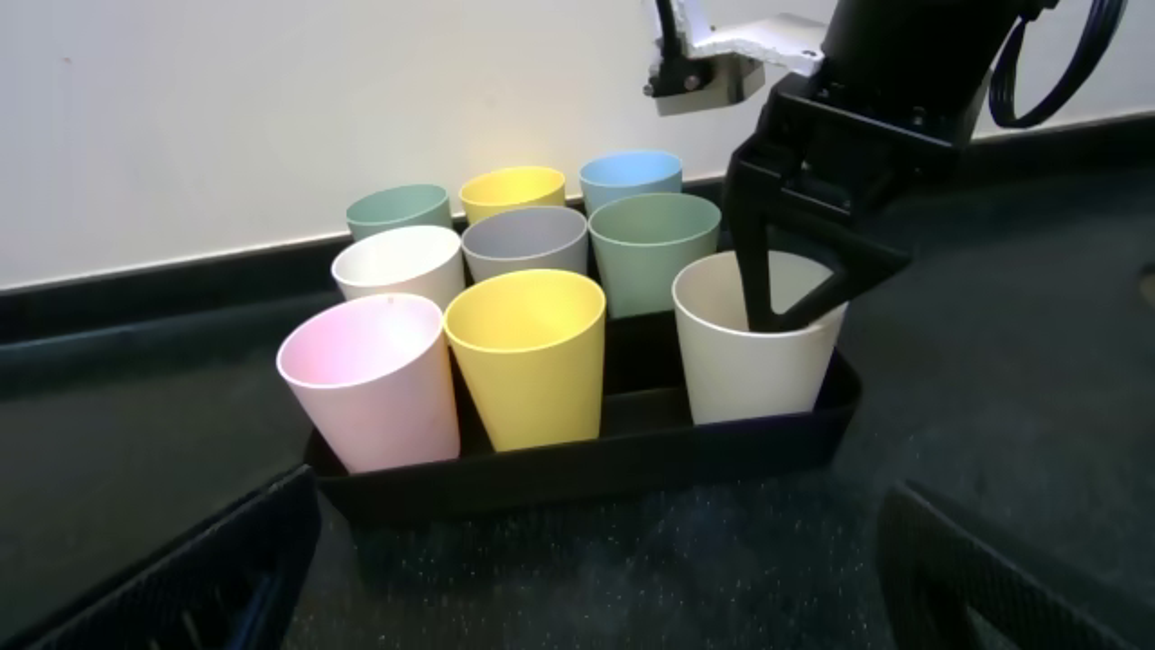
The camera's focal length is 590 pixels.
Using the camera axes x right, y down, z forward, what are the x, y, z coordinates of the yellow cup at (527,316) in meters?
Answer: (-0.020, -0.005, 0.315)
